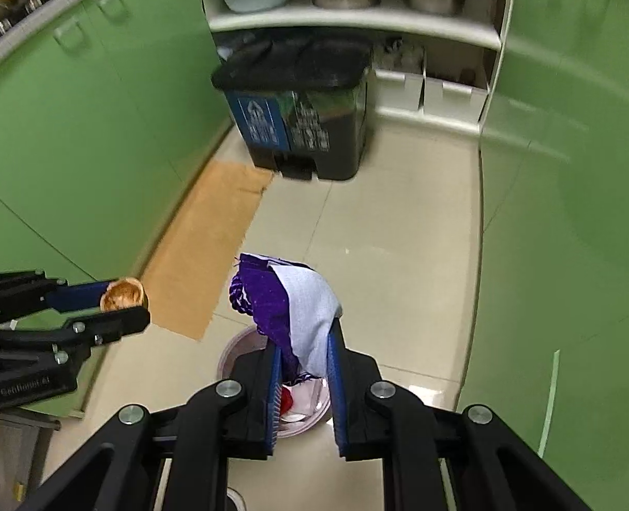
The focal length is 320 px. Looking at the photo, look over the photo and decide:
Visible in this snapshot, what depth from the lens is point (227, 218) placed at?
94.6cm

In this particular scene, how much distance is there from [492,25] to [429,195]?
2.038ft

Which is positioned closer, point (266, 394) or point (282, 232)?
point (266, 394)

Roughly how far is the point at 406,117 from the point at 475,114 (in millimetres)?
239

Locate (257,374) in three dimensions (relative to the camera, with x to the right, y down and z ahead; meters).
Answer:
(-0.016, 0.035, 0.087)

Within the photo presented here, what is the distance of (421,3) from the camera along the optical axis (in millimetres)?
693

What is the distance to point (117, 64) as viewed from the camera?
559mm

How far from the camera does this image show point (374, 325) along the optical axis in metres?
0.741

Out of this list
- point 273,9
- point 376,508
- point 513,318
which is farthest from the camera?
point 273,9

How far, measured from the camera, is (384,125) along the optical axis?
103.4cm

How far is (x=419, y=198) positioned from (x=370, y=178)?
0.166 m

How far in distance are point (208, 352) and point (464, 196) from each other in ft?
2.806

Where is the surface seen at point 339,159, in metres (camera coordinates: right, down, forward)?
(0.072, -0.277, 0.886)

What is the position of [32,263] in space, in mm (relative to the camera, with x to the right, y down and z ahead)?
(-606, 20, 485)

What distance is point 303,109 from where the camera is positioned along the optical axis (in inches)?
28.96

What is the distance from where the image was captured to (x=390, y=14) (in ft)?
2.383

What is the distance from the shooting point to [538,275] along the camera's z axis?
38.9 cm

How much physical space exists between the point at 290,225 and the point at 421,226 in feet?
1.225

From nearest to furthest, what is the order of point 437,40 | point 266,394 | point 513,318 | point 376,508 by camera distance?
point 266,394
point 513,318
point 376,508
point 437,40

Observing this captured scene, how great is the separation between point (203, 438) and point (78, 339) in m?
0.108

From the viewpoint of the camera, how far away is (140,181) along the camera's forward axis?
2.572 ft

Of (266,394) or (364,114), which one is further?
(364,114)

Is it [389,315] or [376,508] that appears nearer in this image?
[376,508]
